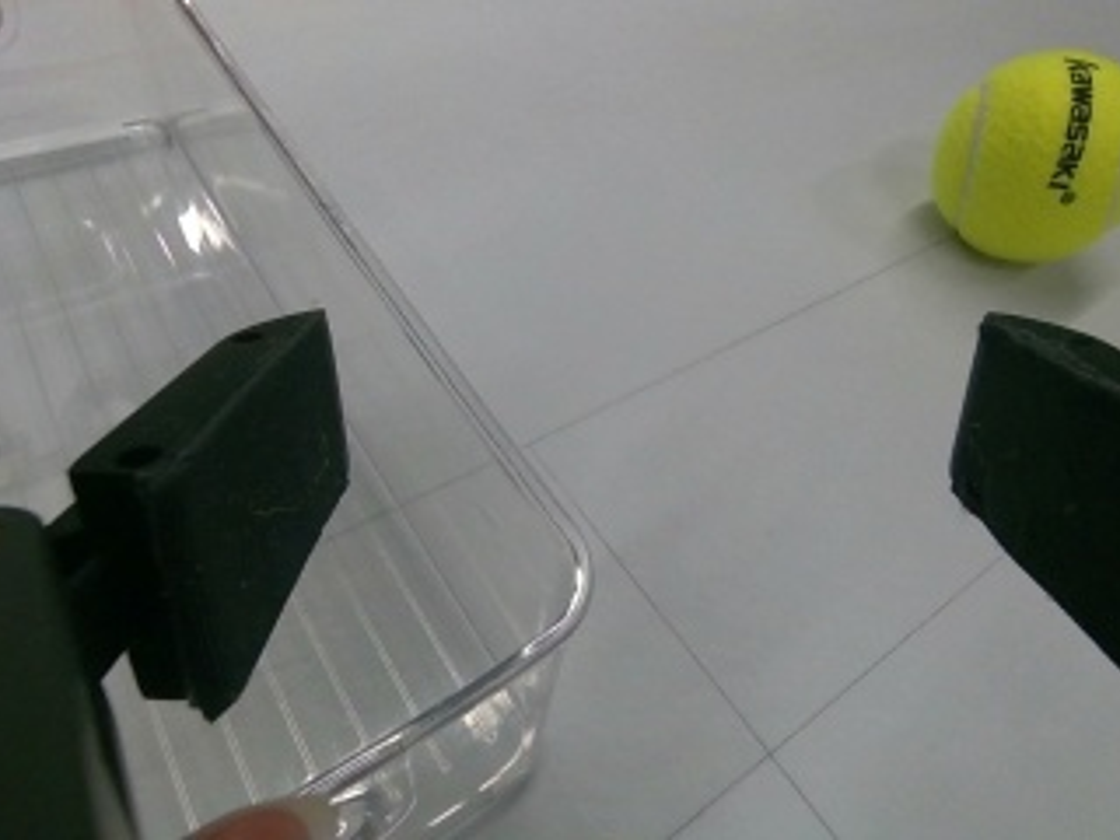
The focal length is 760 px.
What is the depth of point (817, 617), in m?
0.173
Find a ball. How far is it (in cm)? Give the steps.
Pixel: (1048, 155)
Endpoints: (978, 88), (1114, 224)
Size in the image = sqrt((1114 - 978)^2 + (224 - 88)^2) = 192 px
Physical size: about 6.1 cm
Distance = focal length * physical size / size in the image = 760 * 6.1 / 192 = 24.1 cm
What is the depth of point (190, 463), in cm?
6.7
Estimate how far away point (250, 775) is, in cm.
13.7
